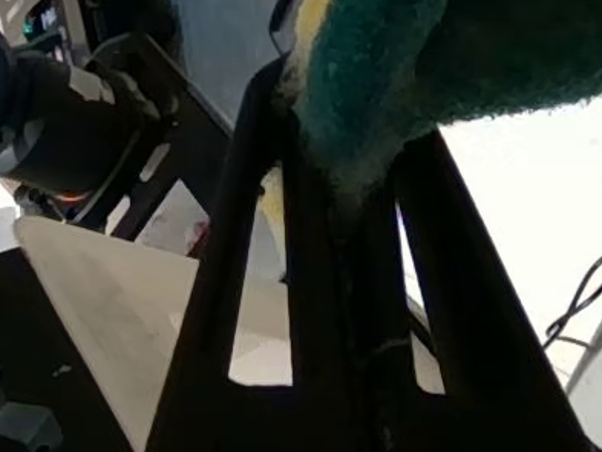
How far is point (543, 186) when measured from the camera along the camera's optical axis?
1.517 m

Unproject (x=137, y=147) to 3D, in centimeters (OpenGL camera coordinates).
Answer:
(-11.0, 5.3, -64.9)

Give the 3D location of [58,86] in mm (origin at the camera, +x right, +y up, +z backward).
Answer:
(-156, 90, -617)

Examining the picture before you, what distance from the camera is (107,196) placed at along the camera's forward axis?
65.5 centimetres

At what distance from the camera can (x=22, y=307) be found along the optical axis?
298mm

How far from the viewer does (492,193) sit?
1590 millimetres

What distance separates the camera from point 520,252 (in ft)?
5.124

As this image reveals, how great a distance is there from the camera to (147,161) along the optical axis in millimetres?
652

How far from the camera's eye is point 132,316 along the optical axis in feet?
1.062

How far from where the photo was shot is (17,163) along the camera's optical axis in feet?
2.000

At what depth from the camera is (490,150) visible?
1.574 m
